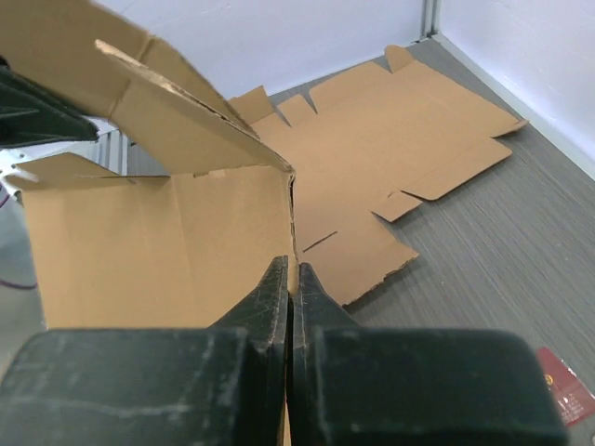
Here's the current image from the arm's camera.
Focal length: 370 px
distance from the surface at x=487, y=19 to the surface at x=533, y=279? -> Estimated: 49.1 centimetres.
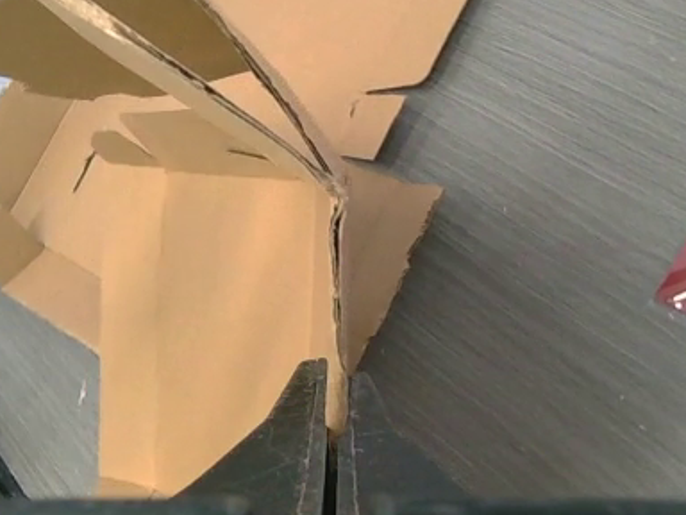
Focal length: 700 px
distance from the surface at x=624, y=109 to the surface at x=45, y=118? -> Estimated: 54.9 centimetres.
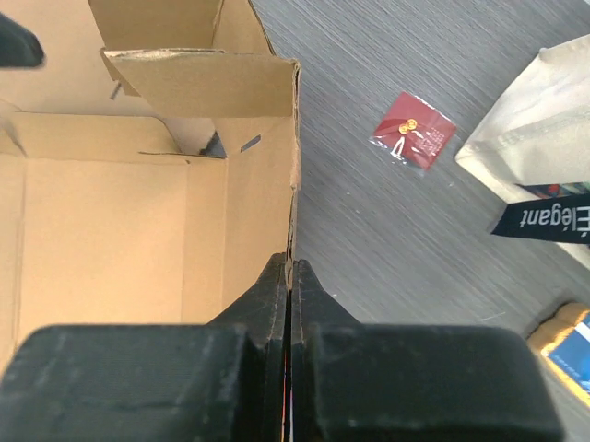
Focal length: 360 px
distance from the surface at x=81, y=368 to the surface at x=395, y=223? -> Estimated: 36.9 centimetres.
